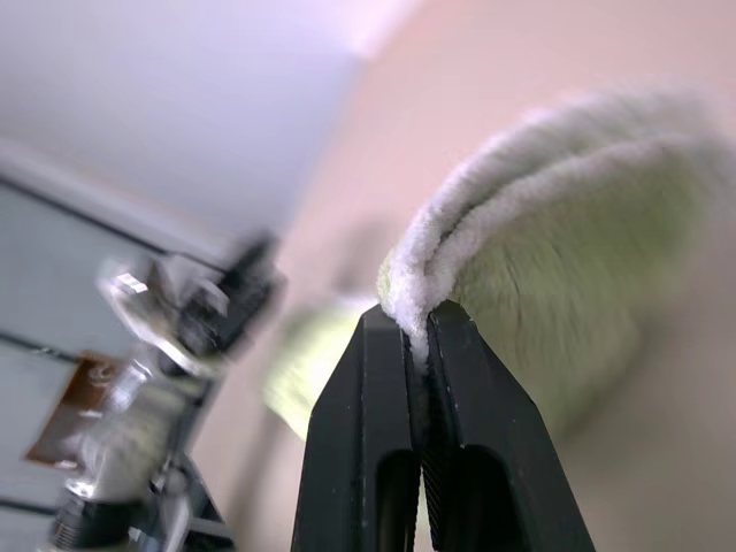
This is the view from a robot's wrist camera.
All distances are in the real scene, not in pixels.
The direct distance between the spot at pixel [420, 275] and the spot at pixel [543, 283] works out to 0.041 metres.
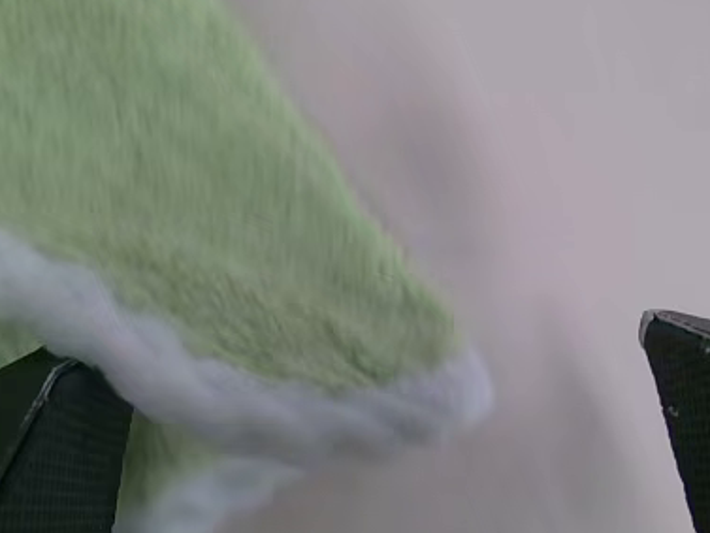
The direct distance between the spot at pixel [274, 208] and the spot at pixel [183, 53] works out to 0.025 metres.
